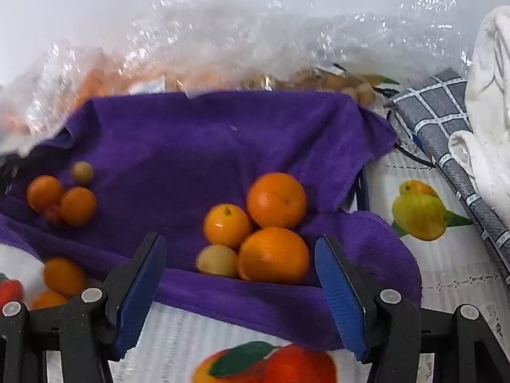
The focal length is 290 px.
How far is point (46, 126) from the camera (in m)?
0.344
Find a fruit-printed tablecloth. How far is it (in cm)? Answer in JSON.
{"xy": [262, 376], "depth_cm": 13.3}
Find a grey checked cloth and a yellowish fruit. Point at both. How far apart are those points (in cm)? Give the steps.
Grey checked cloth: pixel (446, 159), depth ~ 19.7 cm
Yellowish fruit: pixel (217, 261), depth ~ 16.8 cm
Offset in the image plane ~ 19.6 cm
Depth offset = 19.7 - 16.8 = 2.9 cm
Total distance = sqrt(offset in the image plane**2 + depth offset**2) = sqrt(19.6**2 + 2.9**2) = 19.8 cm
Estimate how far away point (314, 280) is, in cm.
15.3
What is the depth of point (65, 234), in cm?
22.1
